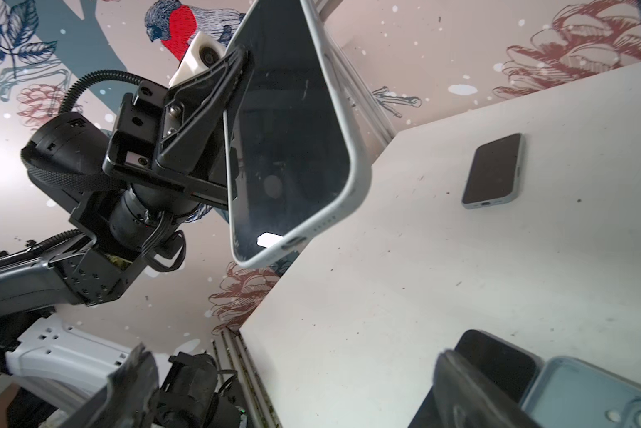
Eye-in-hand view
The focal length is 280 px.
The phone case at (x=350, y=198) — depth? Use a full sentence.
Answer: The phone case at (x=350, y=198) has a depth from the camera of 8.6 cm.
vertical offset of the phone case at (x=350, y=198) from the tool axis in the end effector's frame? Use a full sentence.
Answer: In the end effector's frame, the vertical correction needed to align with the phone case at (x=350, y=198) is 5.0 cm up.
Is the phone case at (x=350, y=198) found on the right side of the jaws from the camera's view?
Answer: Yes
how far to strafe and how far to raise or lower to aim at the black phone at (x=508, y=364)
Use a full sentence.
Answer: The horizontal and vertical correction to target the black phone at (x=508, y=364) is 19.9 cm right and 15.6 cm down.
